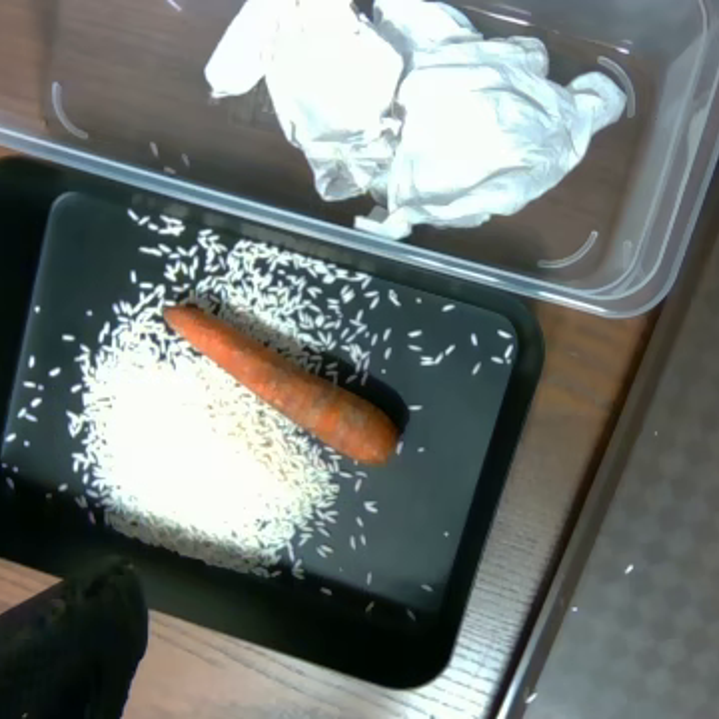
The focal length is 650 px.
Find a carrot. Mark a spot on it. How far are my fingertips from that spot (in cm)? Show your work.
Where the fingertips would meet: pixel (434, 589), depth ≈ 9.5 cm
Carrot: pixel (326, 410), depth ≈ 30.0 cm
Forward = object depth - fingertip depth = 30.0 - 9.5 = 20.5 cm
Right of the fingertips ≈ -5.2 cm
Down from the fingertips ≈ -1.1 cm
Straight-line distance = √(forward² + right² + down²) = √(20.5² + (-5.2)² + (-1.1)²) = 21.2 cm
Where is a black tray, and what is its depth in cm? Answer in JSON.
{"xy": [50, 238], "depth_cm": 33.3}
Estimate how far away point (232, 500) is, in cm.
33.5
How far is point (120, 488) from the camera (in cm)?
34.1
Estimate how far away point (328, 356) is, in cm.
32.4
